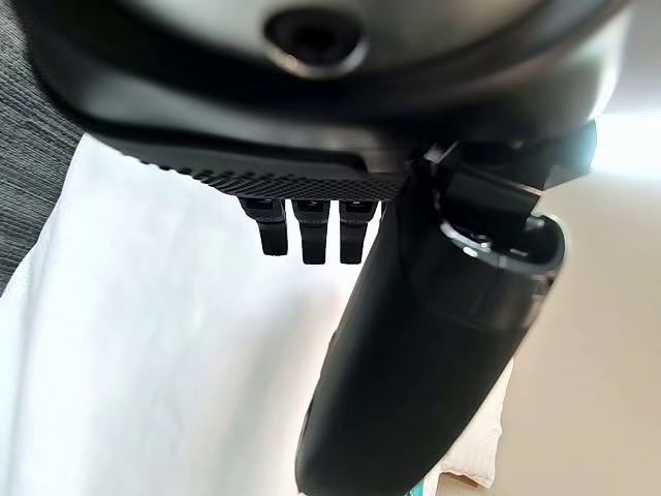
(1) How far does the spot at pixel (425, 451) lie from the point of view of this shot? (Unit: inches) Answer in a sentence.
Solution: The spot at pixel (425, 451) is at a depth of 3.3 inches.
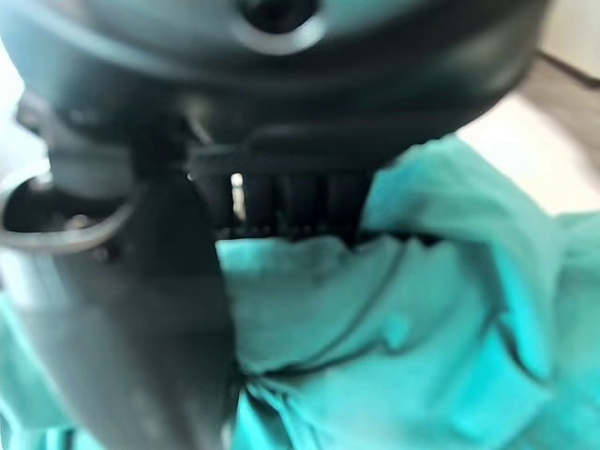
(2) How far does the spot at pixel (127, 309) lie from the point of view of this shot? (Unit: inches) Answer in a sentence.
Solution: The spot at pixel (127, 309) is at a depth of 3.5 inches.
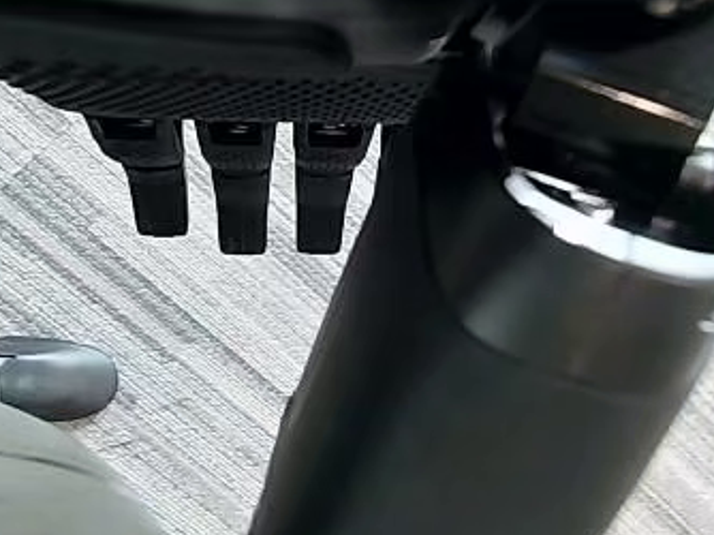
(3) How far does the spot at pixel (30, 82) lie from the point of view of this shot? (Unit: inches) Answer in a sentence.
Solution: The spot at pixel (30, 82) is at a depth of 2.9 inches.
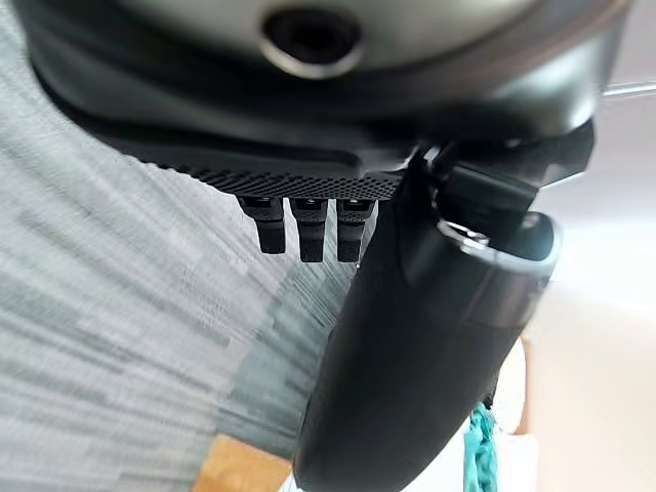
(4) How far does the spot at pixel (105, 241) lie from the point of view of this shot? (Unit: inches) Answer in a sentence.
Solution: The spot at pixel (105, 241) is at a depth of 26.7 inches.
